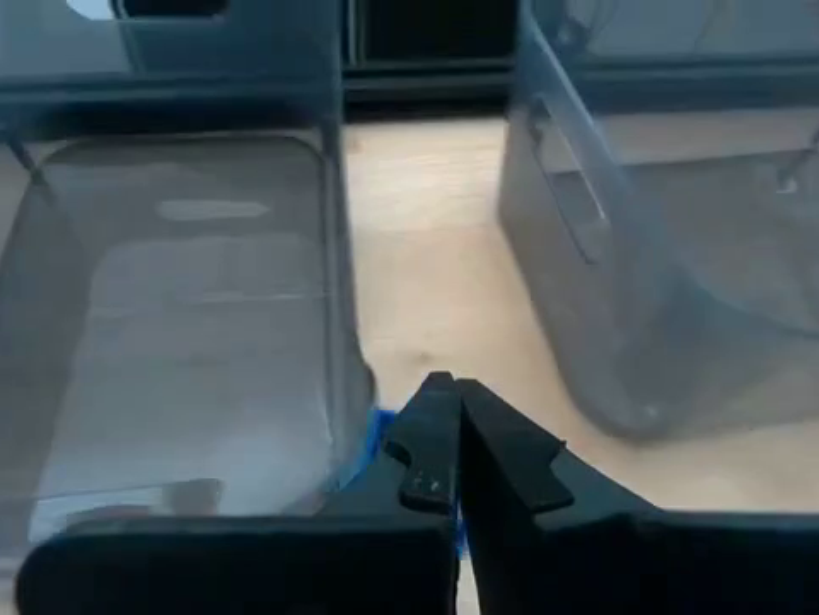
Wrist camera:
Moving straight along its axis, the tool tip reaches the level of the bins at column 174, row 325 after 0.086 meters.
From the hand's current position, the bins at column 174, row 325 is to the left.
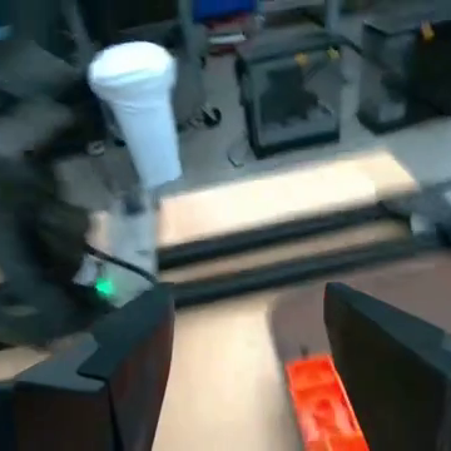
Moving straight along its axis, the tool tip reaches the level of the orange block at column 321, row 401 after 0.085 meters.
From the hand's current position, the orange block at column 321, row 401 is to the right.
